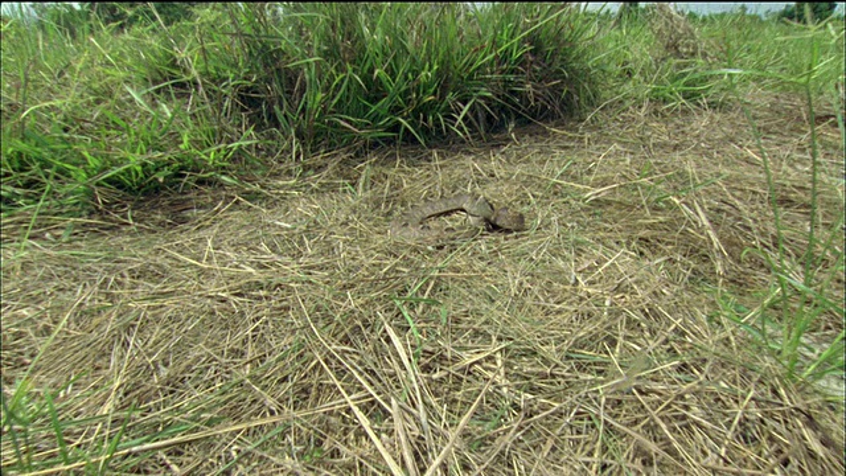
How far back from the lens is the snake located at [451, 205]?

Seen from the camera, the snake located at [451, 205] lies at a depth of 39.8in.

